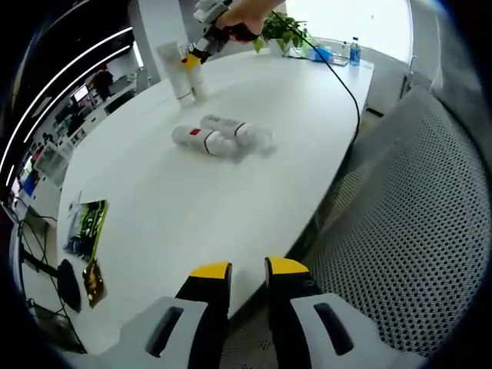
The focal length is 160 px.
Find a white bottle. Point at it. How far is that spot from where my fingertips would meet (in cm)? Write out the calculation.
Where the fingertips would meet: pixel (245, 247), depth: about 12.4 cm
White bottle: pixel (207, 141), depth: about 20.4 cm
Ahead = object depth - fingertip depth = 20.4 - 12.4 = 8.0 cm
Right of the fingertips: about -5.1 cm
Down from the fingertips: about -10.7 cm
Total distance = sqrt(ahead^2 + right^2 + down^2) = sqrt(8.0^2 + (-5.1)^2 + (-10.7)^2) = 14.3 cm
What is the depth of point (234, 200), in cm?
17.5
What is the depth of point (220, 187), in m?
0.188
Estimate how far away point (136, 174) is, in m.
0.231
